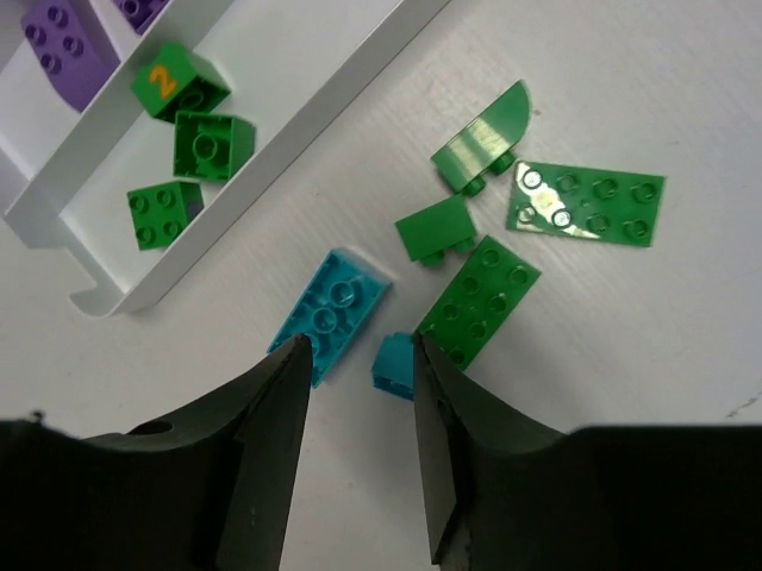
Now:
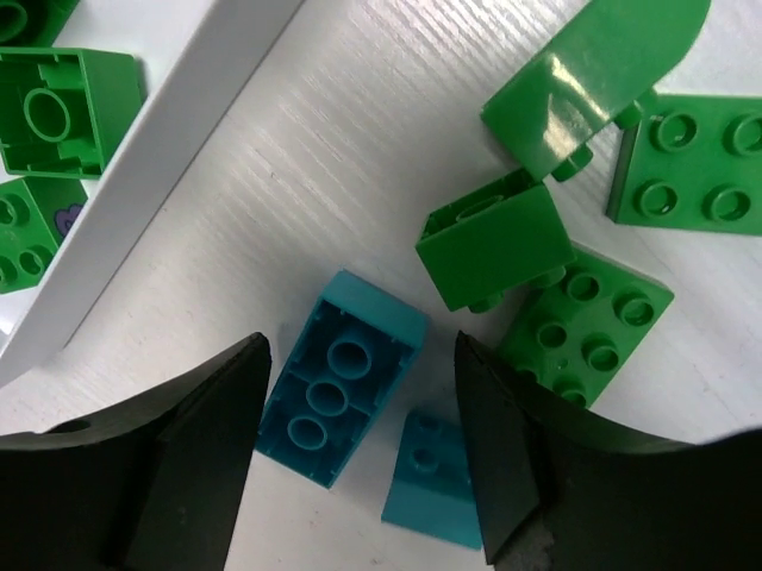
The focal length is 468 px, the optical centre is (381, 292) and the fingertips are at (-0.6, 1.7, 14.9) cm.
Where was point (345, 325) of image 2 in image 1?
[342, 272]
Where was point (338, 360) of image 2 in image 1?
[334, 295]
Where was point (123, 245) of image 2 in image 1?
[219, 230]
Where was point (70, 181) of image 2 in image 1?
[197, 187]
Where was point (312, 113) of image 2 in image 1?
[344, 162]
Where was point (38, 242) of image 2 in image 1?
[176, 218]
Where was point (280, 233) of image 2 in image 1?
[316, 229]
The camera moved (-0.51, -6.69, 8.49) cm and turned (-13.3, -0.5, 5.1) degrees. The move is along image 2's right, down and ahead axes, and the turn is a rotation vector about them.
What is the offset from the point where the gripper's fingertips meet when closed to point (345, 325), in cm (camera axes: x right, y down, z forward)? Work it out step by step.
Match in image 1: (342, 272)
Lens distortion: small
Corrected for the turn = (342, 272) rotated by (13.3, 0.5, -5.1) degrees = (338, 164)
Shift in y = 164 - 325 = -161 px
Pixels from centre = 164 - 292 = -128 px
Depth = (focal length · move down - pixels from centre · move ahead) / shift = (468 · (-6.69) - (-128) · 8.49) / (-161) = (-3130.92 - (-1086.72)) / (-161) = -2044.2 / (-161) = 12.7 cm
Right of the camera = (x - centre x) · depth / focal length = (345 - 381) · 12.7 / 468 = -1.0 cm
Down from the camera = (y - centre y) · depth / focal length = (325 - 292) · 12.7 / 468 = 0.9 cm
Offset = (right, down, depth) - fingertips = (-1.0, 0.9, 12.7) - (-0.6, 1.7, 14.9) = (-0.4, -0.8, -2.2) cm
Between the fingers? no
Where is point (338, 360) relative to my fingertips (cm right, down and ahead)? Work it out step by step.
Match in image 1: (334, 295)
Lens distortion: small
Corrected for the turn = (334, 295) rotated by (13.3, 0.5, -5.1) degrees = (333, 189)
Shift in y = 189 - 360 = -171 px
Pixels from centre = 189 - 292 = -103 px
Depth = (focal length · move down - pixels from centre · move ahead) / shift = (468 · (-6.69) - (-103) · 8.49) / (-171) = (-3130.92 - (-874.47)) / (-171) = -2256.45 / (-171) = 13.2 cm
Right of the camera = (x - centre x) · depth / focal length = (338 - 381) · 13.2 / 468 = -1.2 cm
Down from the camera = (y - centre y) · depth / focal length = (360 - 292) · 13.2 / 468 = 1.9 cm
Offset = (right, down, depth) - fingertips = (-1.2, 1.9, 13.2) - (-0.6, 1.7, 14.9) = (-0.6, 0.2, -1.7) cm
Between the fingers? maybe
